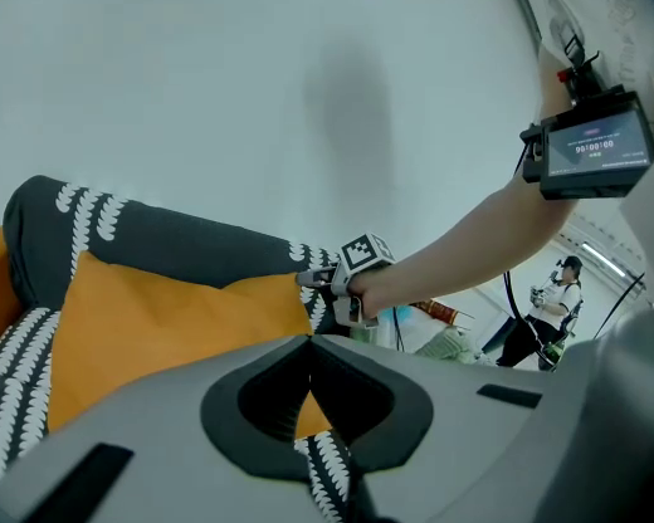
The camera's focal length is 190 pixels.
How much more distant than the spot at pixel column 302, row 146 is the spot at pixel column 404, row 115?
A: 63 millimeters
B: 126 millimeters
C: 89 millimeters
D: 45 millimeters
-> A
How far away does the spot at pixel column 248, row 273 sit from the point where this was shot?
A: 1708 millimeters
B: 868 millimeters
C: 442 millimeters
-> C
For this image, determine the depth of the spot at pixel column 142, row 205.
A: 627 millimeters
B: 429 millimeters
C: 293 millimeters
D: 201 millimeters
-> C
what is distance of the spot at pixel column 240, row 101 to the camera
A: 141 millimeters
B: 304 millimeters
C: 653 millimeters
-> B
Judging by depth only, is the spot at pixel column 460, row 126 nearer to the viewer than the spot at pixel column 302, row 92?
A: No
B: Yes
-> A
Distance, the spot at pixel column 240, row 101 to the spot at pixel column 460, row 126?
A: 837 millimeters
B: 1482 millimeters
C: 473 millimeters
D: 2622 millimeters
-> A
